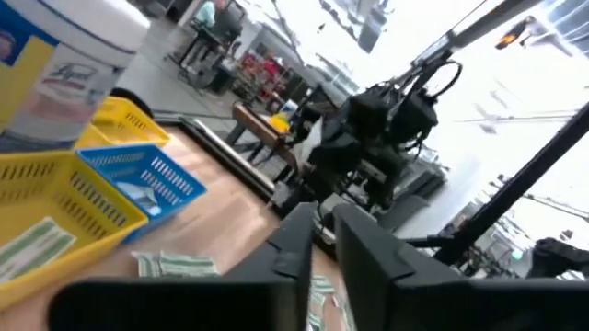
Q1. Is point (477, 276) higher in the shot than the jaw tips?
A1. No.

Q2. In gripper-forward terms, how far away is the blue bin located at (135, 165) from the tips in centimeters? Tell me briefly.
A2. I'd say 31.9 cm.

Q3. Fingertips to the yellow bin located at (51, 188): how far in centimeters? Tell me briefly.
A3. Close to 33.0 cm.

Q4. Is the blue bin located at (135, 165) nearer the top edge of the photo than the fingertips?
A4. Yes.

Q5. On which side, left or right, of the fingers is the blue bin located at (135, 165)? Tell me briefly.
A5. left

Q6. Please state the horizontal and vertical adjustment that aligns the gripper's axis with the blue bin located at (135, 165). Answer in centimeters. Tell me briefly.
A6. Go 25.0 cm left and 9.0 cm down.

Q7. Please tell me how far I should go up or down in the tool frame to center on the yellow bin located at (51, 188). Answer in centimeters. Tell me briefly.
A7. The gripper should go 6.9 cm down.

